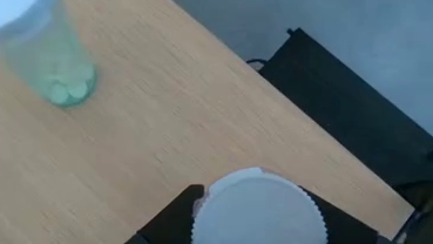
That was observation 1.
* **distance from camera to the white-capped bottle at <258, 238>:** 7.4 cm.
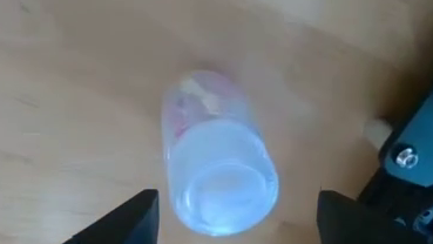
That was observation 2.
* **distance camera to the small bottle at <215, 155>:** 10.7 cm.
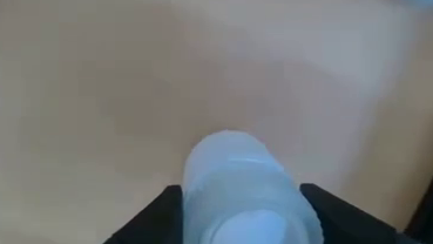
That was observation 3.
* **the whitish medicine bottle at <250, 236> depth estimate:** 8.3 cm.
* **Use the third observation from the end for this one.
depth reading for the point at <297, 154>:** 14.0 cm.
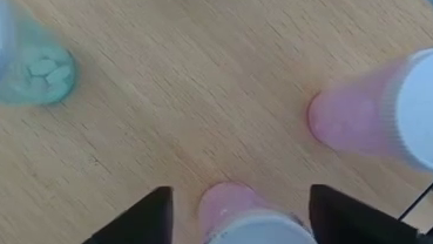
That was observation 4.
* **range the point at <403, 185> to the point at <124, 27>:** 11.6 cm.
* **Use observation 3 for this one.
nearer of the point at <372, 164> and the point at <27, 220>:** The point at <27, 220>.
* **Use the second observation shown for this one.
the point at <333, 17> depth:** 15.3 cm.
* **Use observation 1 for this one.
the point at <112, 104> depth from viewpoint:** 13.9 cm.
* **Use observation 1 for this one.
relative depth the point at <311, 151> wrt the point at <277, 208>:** 6.5 cm.
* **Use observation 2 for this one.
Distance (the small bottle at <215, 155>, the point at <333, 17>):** 8.4 cm.
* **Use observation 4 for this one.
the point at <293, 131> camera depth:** 13.9 cm.
